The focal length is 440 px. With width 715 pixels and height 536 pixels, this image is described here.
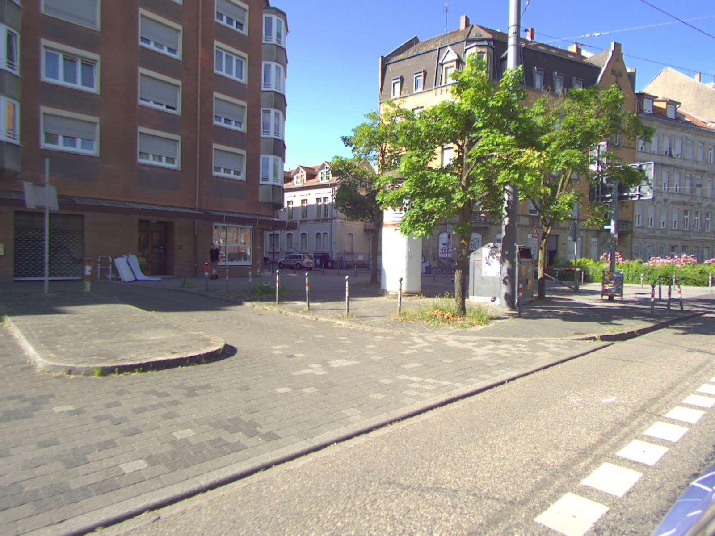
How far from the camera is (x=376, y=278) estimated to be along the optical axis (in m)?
19.7

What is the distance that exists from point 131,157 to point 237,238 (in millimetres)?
10568

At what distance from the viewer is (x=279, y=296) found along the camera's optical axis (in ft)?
41.4

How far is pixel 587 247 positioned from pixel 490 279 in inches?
1209

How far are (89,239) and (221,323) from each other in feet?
45.7

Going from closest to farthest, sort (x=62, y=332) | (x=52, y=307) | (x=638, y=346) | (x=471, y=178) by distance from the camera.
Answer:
(x=62, y=332) < (x=638, y=346) < (x=52, y=307) < (x=471, y=178)

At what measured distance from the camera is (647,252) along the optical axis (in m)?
43.0

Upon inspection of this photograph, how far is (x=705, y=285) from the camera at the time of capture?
84.2ft

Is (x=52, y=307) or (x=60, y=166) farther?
(x=60, y=166)

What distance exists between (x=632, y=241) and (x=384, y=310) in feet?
130

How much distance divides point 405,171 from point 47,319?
341 inches

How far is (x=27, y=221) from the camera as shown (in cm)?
1832

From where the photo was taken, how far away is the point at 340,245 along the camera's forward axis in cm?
4465

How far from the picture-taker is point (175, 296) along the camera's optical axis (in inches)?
555

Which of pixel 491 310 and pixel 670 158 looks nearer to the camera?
pixel 491 310

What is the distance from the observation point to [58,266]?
21770 millimetres

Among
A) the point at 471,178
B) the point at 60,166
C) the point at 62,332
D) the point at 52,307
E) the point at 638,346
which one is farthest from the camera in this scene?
the point at 60,166

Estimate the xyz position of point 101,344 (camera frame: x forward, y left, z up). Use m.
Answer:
(6.48, 3.77, -1.08)

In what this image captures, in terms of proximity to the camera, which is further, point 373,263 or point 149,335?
point 373,263

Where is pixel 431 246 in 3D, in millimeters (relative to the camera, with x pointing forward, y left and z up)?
(37417, -6211, 1751)

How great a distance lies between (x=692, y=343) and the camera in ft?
28.2

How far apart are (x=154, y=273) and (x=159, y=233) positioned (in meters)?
3.11

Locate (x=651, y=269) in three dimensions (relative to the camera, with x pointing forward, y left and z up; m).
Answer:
(28.40, -18.56, -0.08)
